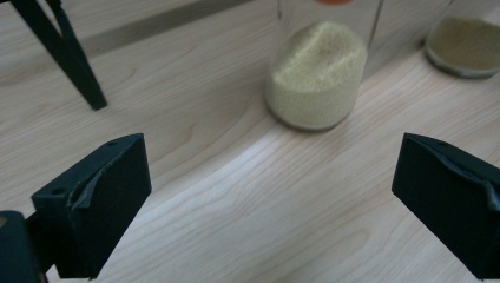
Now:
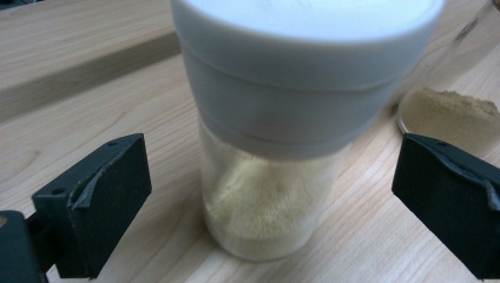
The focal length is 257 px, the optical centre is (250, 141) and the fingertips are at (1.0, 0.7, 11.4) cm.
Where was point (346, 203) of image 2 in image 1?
[377, 103]
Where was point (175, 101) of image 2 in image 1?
[235, 38]
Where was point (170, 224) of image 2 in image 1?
[239, 112]
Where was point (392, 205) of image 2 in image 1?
[416, 106]
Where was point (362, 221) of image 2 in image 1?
[391, 115]
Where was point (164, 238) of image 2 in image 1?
[235, 119]
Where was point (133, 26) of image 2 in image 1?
out of view
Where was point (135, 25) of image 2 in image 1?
out of view
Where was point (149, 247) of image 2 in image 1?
[224, 124]
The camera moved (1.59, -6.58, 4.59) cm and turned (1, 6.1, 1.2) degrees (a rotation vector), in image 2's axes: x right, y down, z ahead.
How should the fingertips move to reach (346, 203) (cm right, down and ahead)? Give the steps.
Match in image 1: (377, 103)
Lens distortion: small
With the camera's turn undone = (377, 103) rotated by (-1, -6.1, -1.2) degrees = (344, 107)
Disparity in y = 107 - 203 = -96 px
Pixels from centre = 107 - 141 = -34 px
Depth = (focal length × move down - pixels from centre × move ahead) / disparity = (257 × (-6.58) - (-34) × 4.59) / (-96) = (-1691.06 - (-156.06)) / (-96) = -1535 / (-96) = 16.0 cm
Right of the camera = (x - centre x) × depth / focal length = (346 - 250) × 16.0 / 257 = 6.0 cm
Down from the camera = (y - centre y) × depth / focal length = (203 - 141) × 16.0 / 257 = 3.9 cm
Offset = (right, down, depth) - fingertips = (6.0, 3.9, 16.0) - (1.0, 0.7, 11.4) = (5.0, 3.2, 4.6) cm
If I closed now, would that point be between the fingertips? no
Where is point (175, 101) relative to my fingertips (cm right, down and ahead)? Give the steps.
Match in image 1: (235, 38)
Lens distortion: small
With the camera's turn undone = (235, 38) rotated by (-1, -6.1, -1.2) degrees = (205, 43)
Disparity in y = 43 - 101 = -58 px
Pixels from centre = 43 - 141 = -98 px
Depth = (focal length × move down - pixels from centre × move ahead) / disparity = (257 × (-6.58) - (-98) × 4.59) / (-58) = (-1691.06 - (-449.82)) / (-58) = -1241.24 / (-58) = 21.4 cm
Right of the camera = (x - centre x) × depth / focal length = (175 - 250) × 21.4 / 257 = -6.2 cm
Down from the camera = (y - centre y) × depth / focal length = (101 - 141) × 21.4 / 257 = -3.3 cm
Offset = (right, down, depth) - fingertips = (-6.2, -3.3, 21.4) - (1.0, 0.7, 11.4) = (-7.2, -4.0, 10.0) cm
If I closed now, would that point be between the fingertips? no
